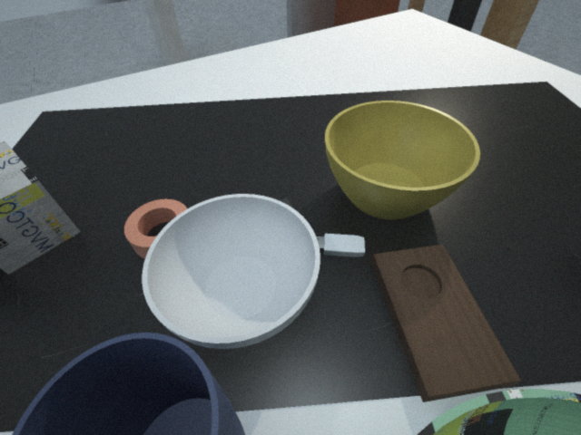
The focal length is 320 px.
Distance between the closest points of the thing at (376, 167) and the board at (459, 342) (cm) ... 2.9
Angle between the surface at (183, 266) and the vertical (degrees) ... 46
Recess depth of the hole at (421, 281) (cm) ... 0.5
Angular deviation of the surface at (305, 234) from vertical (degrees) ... 11
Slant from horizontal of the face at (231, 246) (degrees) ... 33
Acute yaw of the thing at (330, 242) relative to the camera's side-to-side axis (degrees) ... 6
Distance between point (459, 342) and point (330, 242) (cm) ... 11.3
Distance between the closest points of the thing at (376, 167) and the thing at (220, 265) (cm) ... 4.7
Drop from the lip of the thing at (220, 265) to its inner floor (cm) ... 4.0
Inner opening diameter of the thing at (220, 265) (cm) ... 11.1
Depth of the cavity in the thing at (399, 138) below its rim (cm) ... 5.5
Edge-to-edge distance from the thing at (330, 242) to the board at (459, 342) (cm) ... 0.8
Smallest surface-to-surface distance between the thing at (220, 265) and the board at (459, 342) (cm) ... 5.1
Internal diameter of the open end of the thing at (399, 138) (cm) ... 11.7
